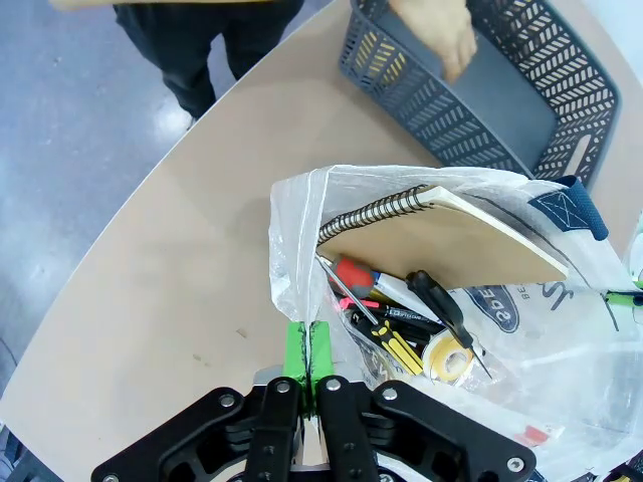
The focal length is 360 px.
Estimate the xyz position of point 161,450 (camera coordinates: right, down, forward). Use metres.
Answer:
(-0.040, 0.052, 0.076)

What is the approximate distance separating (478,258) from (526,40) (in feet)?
1.125

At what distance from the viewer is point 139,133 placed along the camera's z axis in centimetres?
119.1

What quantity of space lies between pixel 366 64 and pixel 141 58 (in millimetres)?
1257

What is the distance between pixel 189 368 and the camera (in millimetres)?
375

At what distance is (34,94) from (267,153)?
1.489 m

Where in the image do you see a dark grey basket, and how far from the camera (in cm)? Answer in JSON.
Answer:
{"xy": [502, 95], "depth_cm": 41.6}

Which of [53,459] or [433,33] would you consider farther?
[53,459]

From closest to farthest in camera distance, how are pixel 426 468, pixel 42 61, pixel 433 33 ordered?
pixel 426 468 → pixel 433 33 → pixel 42 61

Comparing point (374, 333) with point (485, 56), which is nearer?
point (374, 333)

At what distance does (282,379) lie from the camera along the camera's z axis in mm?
108

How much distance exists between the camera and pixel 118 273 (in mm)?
359

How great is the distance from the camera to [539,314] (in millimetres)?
294

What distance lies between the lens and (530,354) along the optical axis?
324mm

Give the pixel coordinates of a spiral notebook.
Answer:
[441,236]

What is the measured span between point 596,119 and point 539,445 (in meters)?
0.377

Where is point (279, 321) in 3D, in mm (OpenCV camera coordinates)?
(-45, 82, 388)

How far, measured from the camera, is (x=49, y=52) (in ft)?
3.648

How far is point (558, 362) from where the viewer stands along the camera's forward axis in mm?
290
